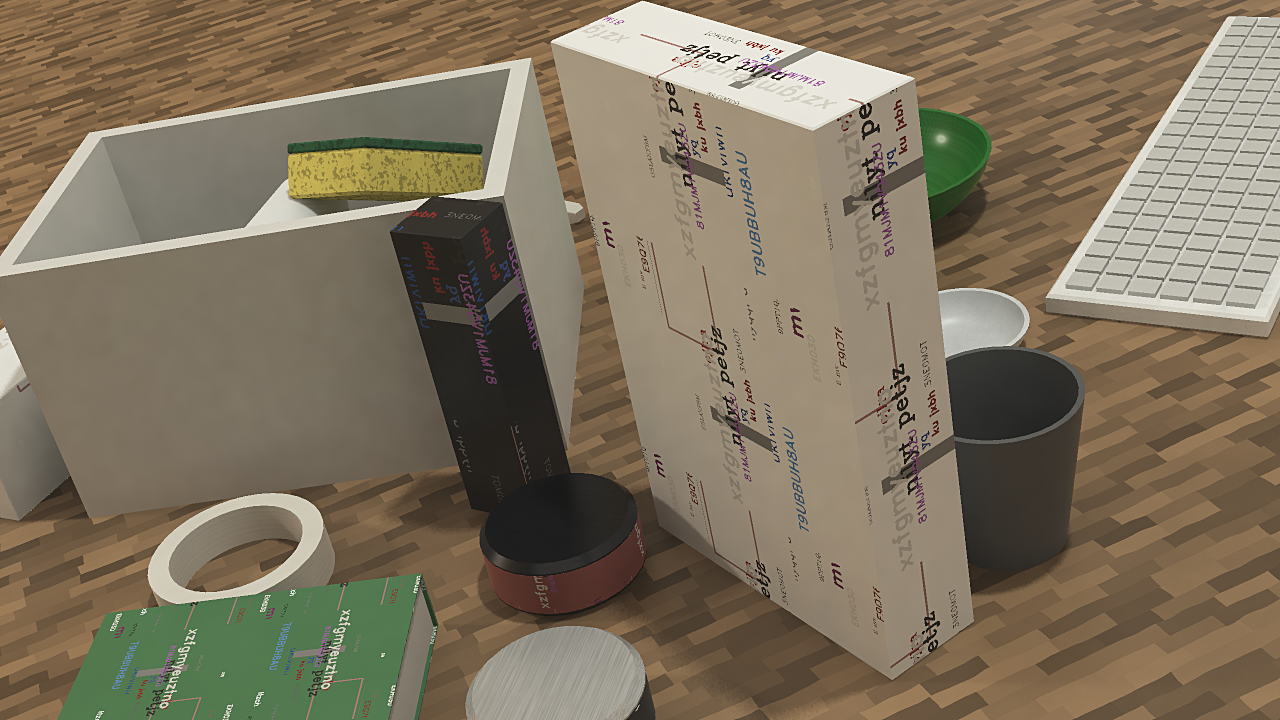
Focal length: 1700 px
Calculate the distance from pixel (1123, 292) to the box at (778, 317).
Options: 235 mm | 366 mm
366 mm
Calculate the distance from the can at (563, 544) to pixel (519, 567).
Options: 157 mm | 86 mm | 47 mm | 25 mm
25 mm
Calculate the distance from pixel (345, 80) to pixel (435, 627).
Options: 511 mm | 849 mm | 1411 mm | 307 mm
849 mm
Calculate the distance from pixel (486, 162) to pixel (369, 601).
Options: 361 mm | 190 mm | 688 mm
361 mm
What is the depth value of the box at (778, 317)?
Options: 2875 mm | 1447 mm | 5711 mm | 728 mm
728 mm
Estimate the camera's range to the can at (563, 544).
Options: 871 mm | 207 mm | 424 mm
871 mm
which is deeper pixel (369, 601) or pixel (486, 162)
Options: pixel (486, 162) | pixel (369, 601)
pixel (486, 162)
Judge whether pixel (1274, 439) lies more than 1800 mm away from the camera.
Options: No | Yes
No
